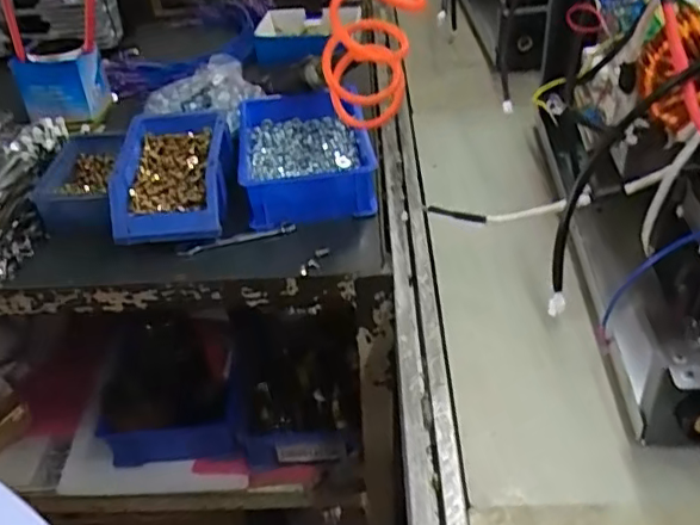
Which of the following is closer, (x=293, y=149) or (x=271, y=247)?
(x=271, y=247)

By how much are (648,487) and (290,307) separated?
35.8 cm

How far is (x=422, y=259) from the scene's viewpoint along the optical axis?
69.7 centimetres

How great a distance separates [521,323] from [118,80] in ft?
2.46

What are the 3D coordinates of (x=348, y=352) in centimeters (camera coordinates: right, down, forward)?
(-0.2, 14.2, 107.4)

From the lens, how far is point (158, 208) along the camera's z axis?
0.73 m

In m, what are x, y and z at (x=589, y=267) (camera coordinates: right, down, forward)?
(0.222, 0.005, 0.640)

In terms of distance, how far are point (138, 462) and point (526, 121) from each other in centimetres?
73.5

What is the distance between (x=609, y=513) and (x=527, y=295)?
205 mm

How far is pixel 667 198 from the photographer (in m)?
0.58

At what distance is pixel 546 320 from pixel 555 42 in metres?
0.36

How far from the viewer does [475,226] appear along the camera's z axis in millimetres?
671

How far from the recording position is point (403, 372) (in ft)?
1.94

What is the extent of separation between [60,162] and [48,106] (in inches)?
7.03

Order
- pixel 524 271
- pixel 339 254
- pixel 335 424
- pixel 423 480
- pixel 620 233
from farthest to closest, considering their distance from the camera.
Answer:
pixel 335 424
pixel 620 233
pixel 339 254
pixel 524 271
pixel 423 480

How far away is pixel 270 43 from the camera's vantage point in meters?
1.05

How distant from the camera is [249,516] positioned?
1.12m

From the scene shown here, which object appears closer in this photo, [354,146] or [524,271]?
[524,271]

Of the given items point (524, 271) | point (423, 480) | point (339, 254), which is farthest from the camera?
point (339, 254)

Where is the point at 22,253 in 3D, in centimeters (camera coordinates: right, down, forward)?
(-36.4, -1.0, 74.1)

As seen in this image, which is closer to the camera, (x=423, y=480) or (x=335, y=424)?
(x=423, y=480)

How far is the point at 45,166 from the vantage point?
0.84 metres

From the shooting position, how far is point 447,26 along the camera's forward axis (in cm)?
106.5
